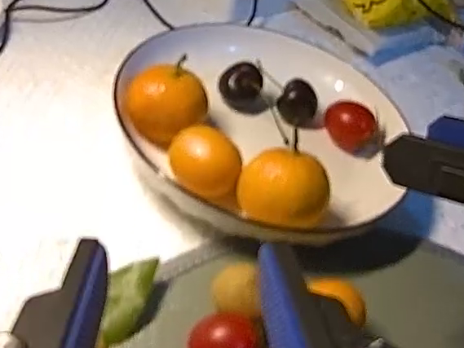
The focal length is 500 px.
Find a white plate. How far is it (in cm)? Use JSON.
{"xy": [366, 195], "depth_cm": 26.0}
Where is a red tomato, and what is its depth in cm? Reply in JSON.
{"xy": [225, 345], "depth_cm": 16.7}
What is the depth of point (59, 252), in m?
0.214
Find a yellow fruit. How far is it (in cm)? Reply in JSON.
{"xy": [285, 187], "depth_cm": 21.3}
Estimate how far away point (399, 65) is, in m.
0.402
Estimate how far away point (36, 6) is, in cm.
34.6
